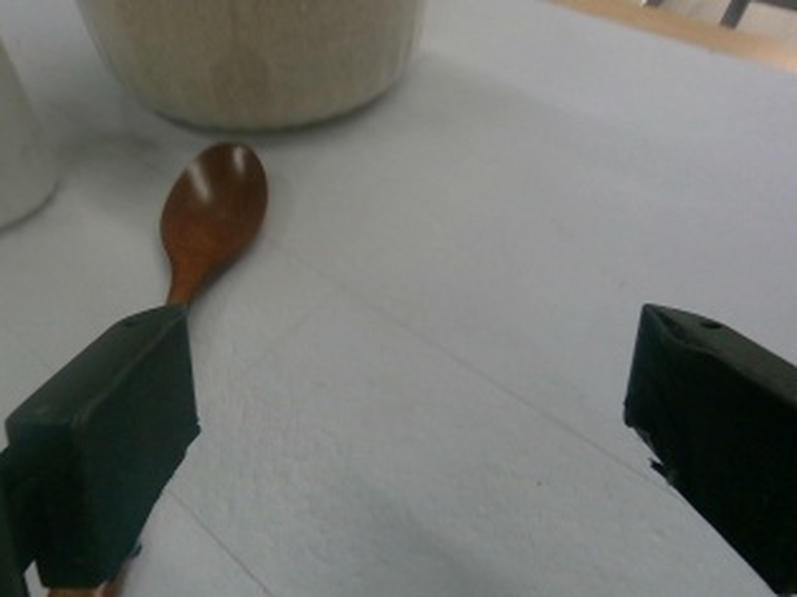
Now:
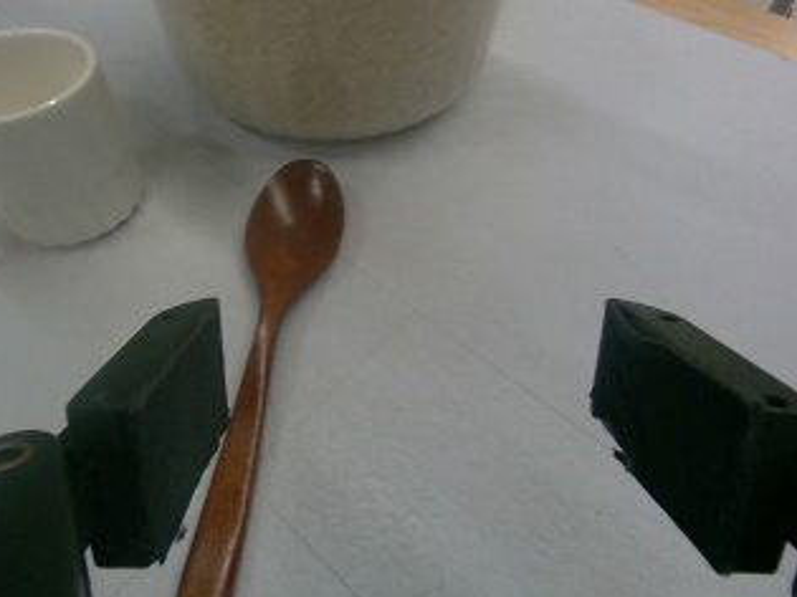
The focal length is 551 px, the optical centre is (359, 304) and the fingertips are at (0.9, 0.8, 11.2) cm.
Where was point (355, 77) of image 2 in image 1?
[274, 54]
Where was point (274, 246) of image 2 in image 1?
[192, 227]
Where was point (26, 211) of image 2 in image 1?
out of view
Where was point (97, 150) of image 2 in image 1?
out of view
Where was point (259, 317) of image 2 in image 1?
[169, 294]
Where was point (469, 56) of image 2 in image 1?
[394, 40]
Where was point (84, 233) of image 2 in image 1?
out of view
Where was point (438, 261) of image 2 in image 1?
[368, 239]
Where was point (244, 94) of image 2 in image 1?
[163, 78]
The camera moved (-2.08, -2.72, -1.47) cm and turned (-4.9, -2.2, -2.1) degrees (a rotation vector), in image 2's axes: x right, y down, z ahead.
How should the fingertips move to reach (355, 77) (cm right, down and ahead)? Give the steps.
In image 1: (274, 54)
Lens distortion: small
Corrected for the turn = (274, 54) rotated by (4.9, 2.2, 2.1) degrees = (303, -7)
Parallax in y = -7 - 77 = -84 px
Pixels from centre = -7 - 304 = -311 px
Depth = (focal length × move down - pixels from centre × move ahead) / parallax = (551 × (-2.72) - (-311) × (-1.47)) / (-84) = (-1498.72 - 457.17) / (-84) = -1955.89 / (-84) = 23.3 cm
Right of the camera = (x - centre x) × depth / focal length = (355 - 359) × 23.3 / 551 = -0.2 cm
Down from the camera = (y - centre y) × depth / focal length = (77 - 304) × 23.3 / 551 = -9.6 cm
Offset = (right, down, depth) - fingertips = (-0.2, -9.6, 23.3) - (0.9, 0.8, 11.2) = (-1.1, -10.4, 12.1) cm
Would closing now pinch that exact spot? no
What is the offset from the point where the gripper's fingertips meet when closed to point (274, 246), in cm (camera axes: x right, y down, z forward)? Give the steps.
In image 1: (192, 227)
Lens distortion: small
Corrected for the turn = (192, 227) rotated by (4.9, 2.2, 2.1) degrees = (216, 174)
Parallax in y = 174 - 246 = -72 px
Pixels from centre = 174 - 304 = -130 px
Depth = (focal length × move down - pixels from centre × move ahead) / parallax = (551 × (-2.72) - (-130) × (-1.47)) / (-72) = (-1498.72 - 191.1) / (-72) = -1689.82 / (-72) = 23.5 cm
Right of the camera = (x - centre x) × depth / focal length = (274 - 359) × 23.5 / 551 = -3.6 cm
Down from the camera = (y - centre y) × depth / focal length = (246 - 304) × 23.5 / 551 = -2.5 cm
Offset = (right, down, depth) - fingertips = (-3.6, -2.5, 23.5) - (0.9, 0.8, 11.2) = (-4.5, -3.3, 12.3) cm
Would closing now pinch that exact spot? no
